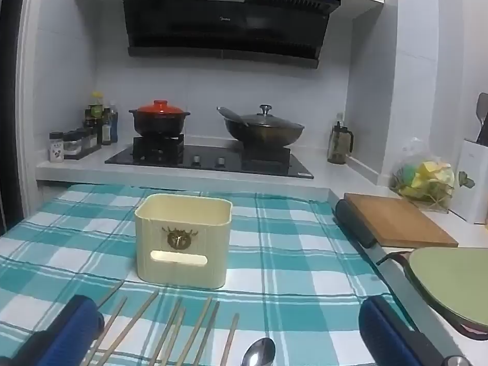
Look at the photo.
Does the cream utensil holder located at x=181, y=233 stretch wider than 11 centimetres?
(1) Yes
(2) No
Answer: 1
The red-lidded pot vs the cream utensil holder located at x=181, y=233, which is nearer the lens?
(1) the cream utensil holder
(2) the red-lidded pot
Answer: 1
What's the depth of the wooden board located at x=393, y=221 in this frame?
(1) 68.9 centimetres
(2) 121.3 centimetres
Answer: 1
